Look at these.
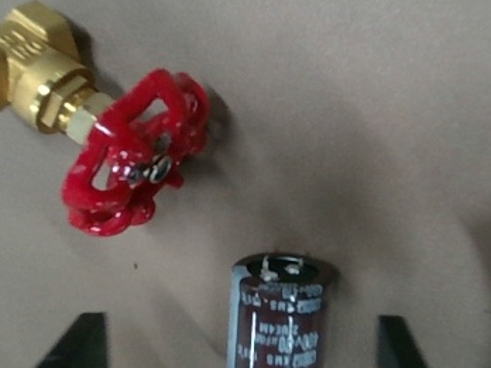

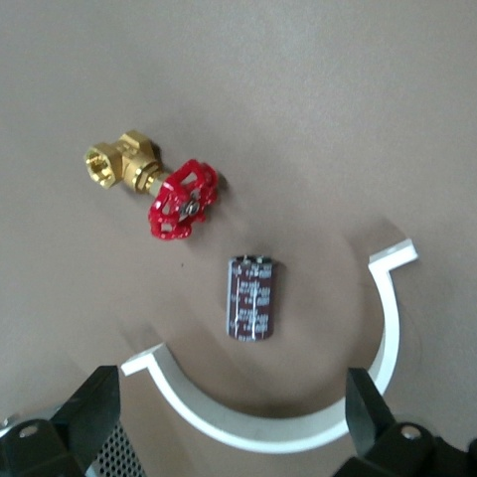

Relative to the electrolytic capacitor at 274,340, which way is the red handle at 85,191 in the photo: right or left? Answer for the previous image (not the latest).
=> left
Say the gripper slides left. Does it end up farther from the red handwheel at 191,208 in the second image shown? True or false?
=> False.
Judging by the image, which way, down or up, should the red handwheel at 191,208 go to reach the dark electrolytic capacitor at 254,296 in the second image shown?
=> down
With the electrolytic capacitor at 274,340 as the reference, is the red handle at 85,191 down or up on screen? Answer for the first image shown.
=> up
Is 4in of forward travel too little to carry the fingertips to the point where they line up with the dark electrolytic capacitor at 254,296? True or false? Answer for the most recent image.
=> False.
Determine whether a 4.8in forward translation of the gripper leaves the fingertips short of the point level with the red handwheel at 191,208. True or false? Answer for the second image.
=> False.
